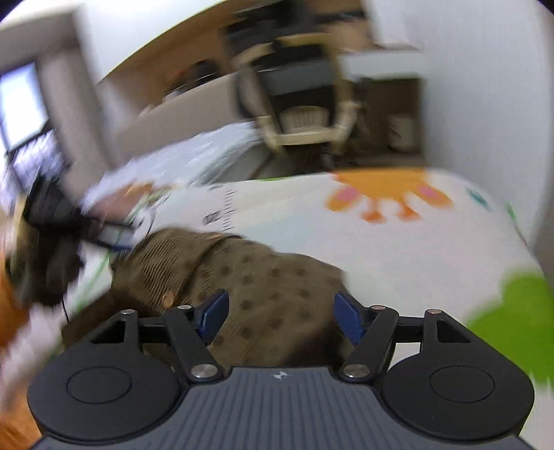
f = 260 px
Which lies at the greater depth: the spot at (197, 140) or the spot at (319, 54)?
The spot at (197, 140).
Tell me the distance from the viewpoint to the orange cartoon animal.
0.355 meters.
